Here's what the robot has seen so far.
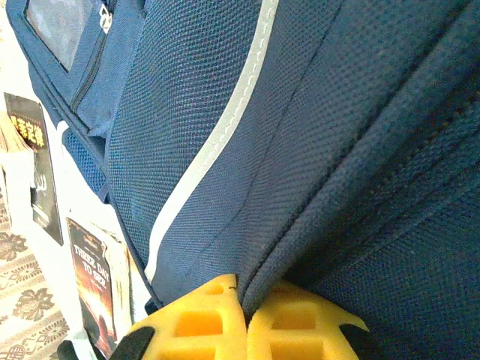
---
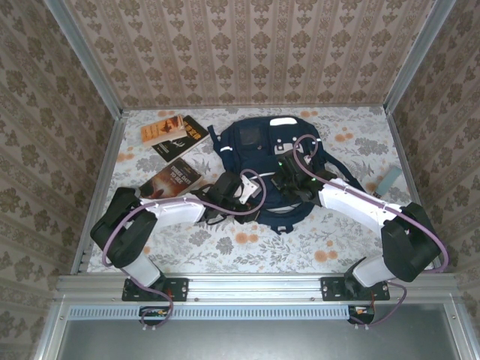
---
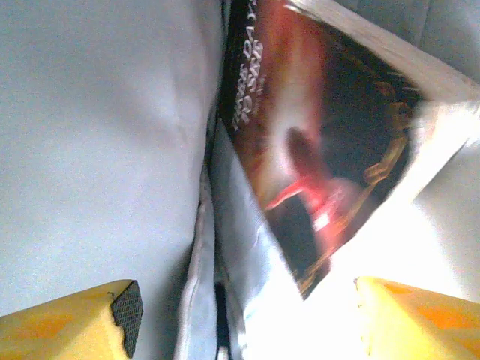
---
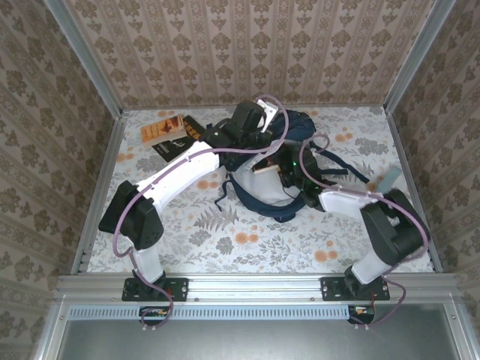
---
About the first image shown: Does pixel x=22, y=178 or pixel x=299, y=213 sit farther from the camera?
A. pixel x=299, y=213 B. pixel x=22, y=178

B.

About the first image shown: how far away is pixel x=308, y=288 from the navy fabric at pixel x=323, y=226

2.8 cm

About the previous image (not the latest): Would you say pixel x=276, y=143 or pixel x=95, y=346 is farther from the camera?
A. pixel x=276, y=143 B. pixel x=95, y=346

A.

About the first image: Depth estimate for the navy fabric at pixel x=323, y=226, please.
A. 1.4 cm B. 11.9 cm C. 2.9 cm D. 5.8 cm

D.

